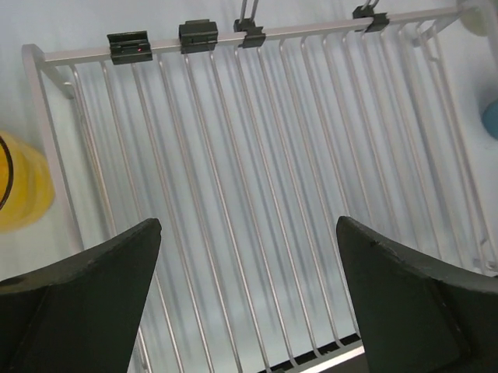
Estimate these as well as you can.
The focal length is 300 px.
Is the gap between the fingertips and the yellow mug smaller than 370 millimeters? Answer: yes
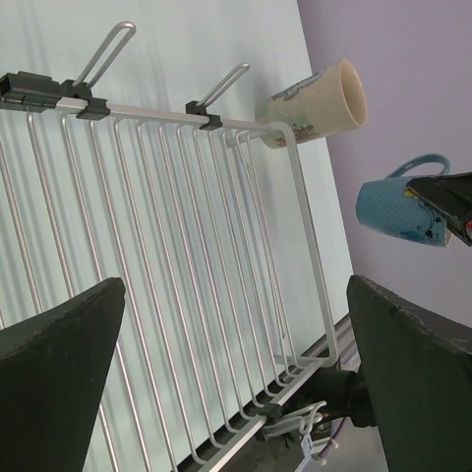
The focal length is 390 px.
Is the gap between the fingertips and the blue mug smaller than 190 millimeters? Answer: no
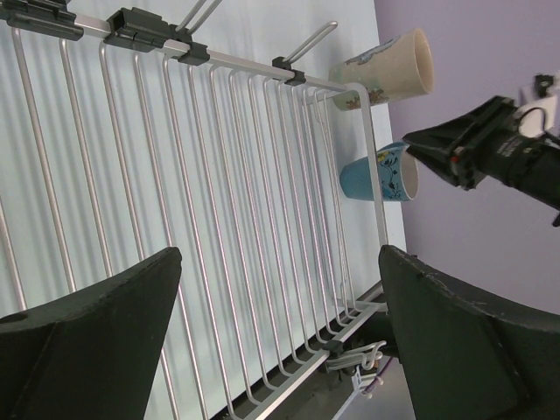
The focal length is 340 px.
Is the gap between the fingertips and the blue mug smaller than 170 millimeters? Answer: no
